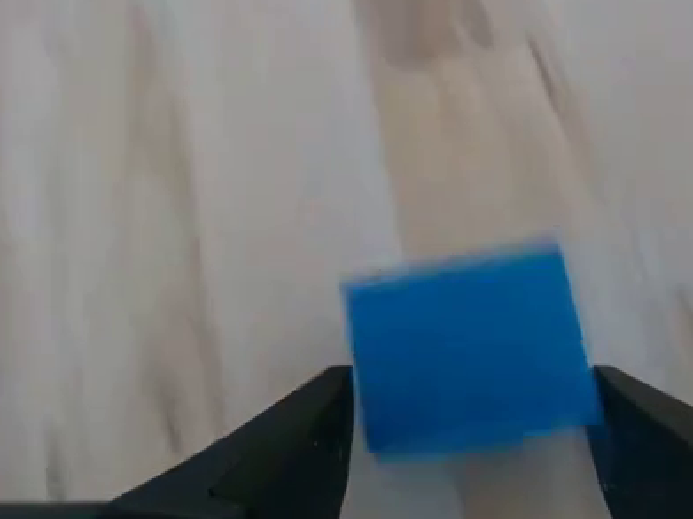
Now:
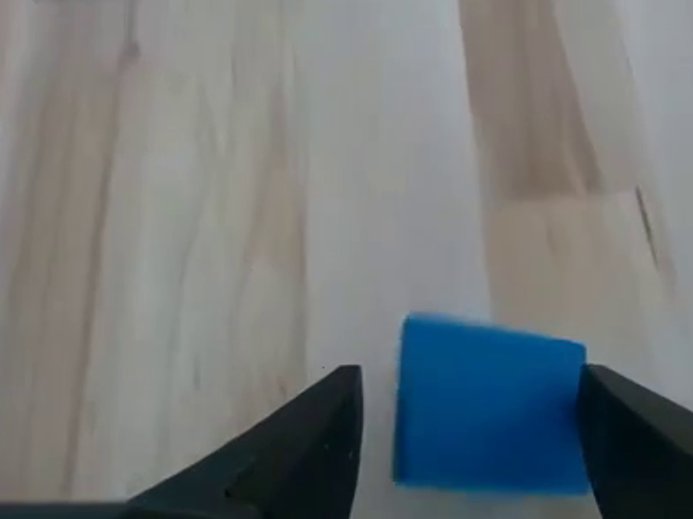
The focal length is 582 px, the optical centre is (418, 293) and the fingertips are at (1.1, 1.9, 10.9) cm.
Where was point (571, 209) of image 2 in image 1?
[463, 71]
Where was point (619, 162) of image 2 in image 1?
[511, 14]
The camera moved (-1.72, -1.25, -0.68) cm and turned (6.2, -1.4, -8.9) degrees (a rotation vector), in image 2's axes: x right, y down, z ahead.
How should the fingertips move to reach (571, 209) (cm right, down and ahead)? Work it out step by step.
Same point in image 1: (463, 71)
Lens distortion: small
With the camera's turn undone = (463, 71) rotated by (-6.2, 1.4, 8.9) degrees = (504, 150)
Shift in x = 504 - 571 = -67 px
Pixels from centre = 504 - 418 = 86 px
Depth = (focal length · move right - pixels from centre · move ahead) / shift = (582 · (-1.72) - 86 · (-0.68)) / (-67) = (-1001.04 - (-58.48)) / (-67) = -942.56 / (-67) = 14.1 cm
Right of the camera = (x - centre x) · depth / focal length = (571 - 418) · 14.1 / 582 = 3.7 cm
Down from the camera = (y - centre y) · depth / focal length = (209 - 293) · 14.1 / 582 = -2.0 cm
Offset = (right, down, depth) - fingertips = (3.7, -2.0, 14.1) - (1.1, 1.9, 10.9) = (2.6, -3.9, 3.2) cm
Between the fingers? no
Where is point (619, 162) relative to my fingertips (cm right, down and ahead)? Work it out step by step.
Same point in image 1: (511, 14)
Lens distortion: small
With the camera's turn undone = (511, 14) rotated by (-6.2, 1.4, 8.9) degrees = (557, 104)
Shift in x = 557 - 619 = -62 px
Pixels from centre = 557 - 418 = 139 px
Depth = (focal length · move right - pixels from centre · move ahead) / shift = (582 · (-1.72) - 139 · (-0.68)) / (-62) = (-1001.04 - (-94.52)) / (-62) = -906.52 / (-62) = 14.6 cm
Right of the camera = (x - centre x) · depth / focal length = (619 - 418) · 14.6 / 582 = 5.0 cm
Down from the camera = (y - centre y) · depth / focal length = (162 - 293) · 14.6 / 582 = -3.3 cm
Offset = (right, down, depth) - fingertips = (5.0, -3.3, 14.6) - (1.1, 1.9, 10.9) = (3.9, -5.2, 3.7) cm
Between the fingers? no
